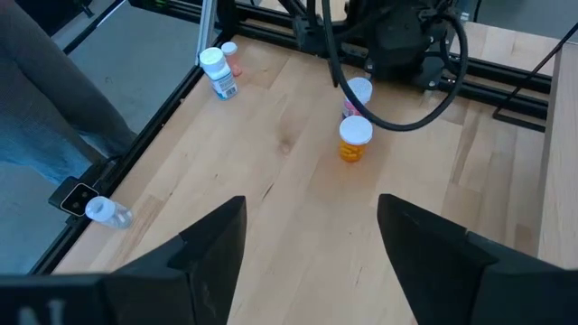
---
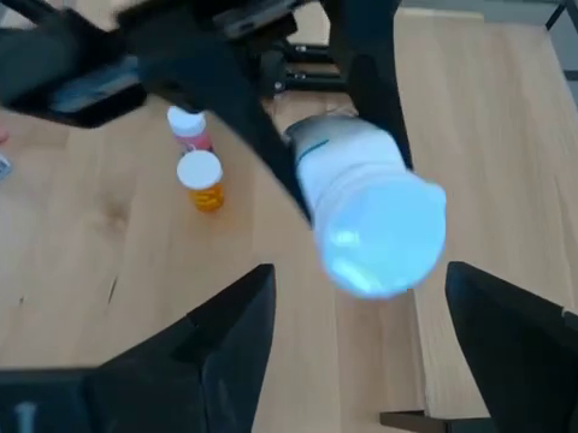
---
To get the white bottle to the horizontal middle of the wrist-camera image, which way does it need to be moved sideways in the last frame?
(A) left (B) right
(A)
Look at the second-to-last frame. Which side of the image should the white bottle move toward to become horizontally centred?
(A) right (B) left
(A)
